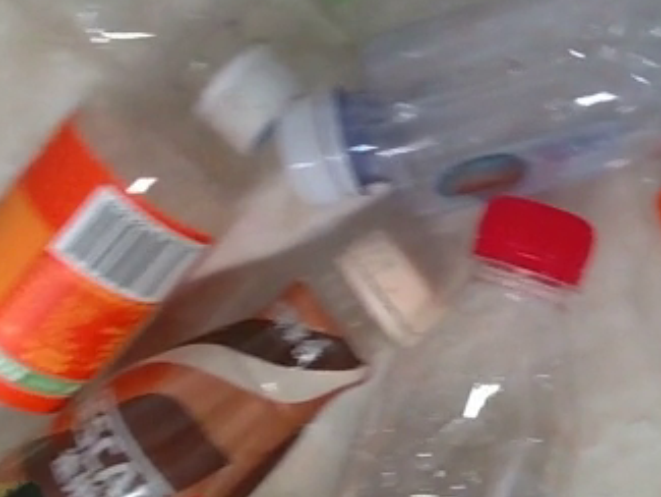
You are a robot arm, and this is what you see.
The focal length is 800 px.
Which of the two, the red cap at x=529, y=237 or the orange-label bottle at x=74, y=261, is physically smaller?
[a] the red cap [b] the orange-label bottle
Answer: a
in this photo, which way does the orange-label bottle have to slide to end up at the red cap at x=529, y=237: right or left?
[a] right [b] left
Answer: a
